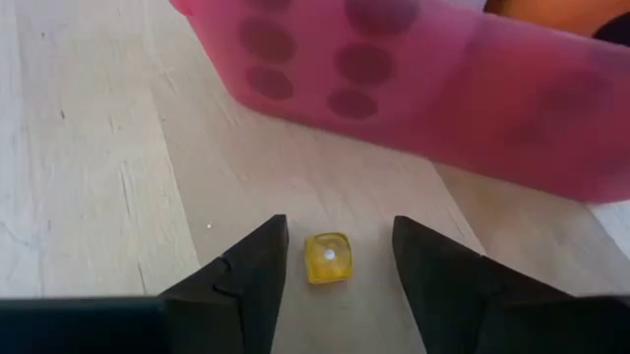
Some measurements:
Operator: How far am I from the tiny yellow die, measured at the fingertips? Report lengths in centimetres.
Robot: The gap between the jaw tips and the tiny yellow die is about 1.0 centimetres.
